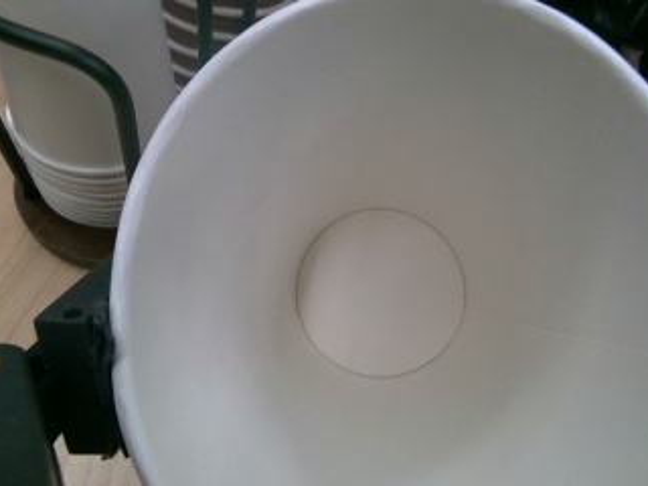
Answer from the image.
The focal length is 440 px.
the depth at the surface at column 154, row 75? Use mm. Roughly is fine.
around 180 millimetres
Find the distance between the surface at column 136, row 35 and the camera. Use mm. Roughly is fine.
around 161 millimetres
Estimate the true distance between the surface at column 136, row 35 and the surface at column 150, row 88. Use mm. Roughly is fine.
around 24 millimetres
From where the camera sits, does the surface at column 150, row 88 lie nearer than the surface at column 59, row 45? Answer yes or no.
no
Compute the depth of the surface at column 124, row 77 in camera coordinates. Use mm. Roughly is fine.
around 167 millimetres
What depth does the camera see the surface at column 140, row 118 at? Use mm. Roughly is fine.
around 183 millimetres
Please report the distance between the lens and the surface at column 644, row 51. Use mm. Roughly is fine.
around 155 millimetres
